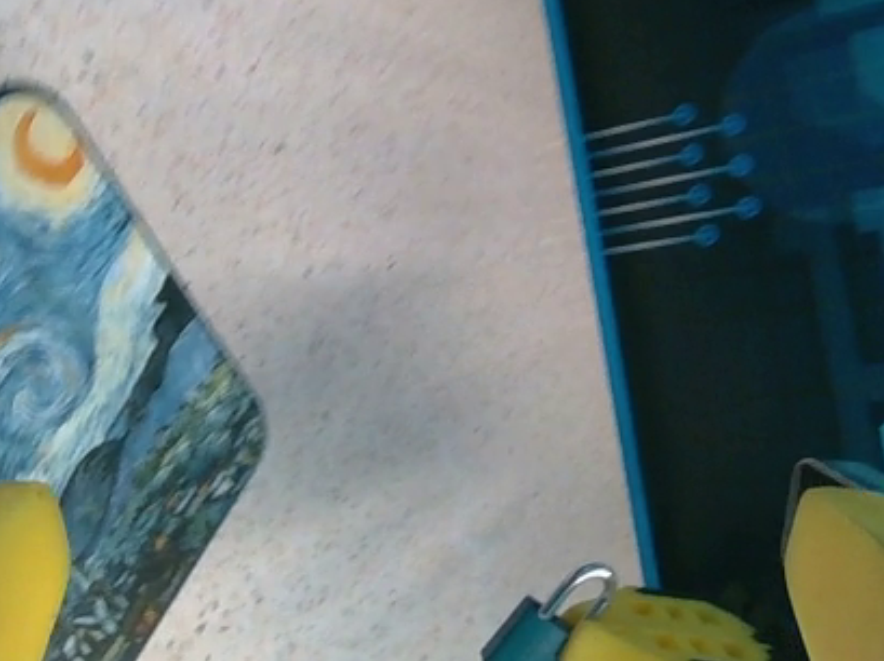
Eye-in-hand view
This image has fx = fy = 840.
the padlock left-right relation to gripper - Right
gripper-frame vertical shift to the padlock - Down 0.166 meters
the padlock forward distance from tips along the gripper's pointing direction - 0.106 meters
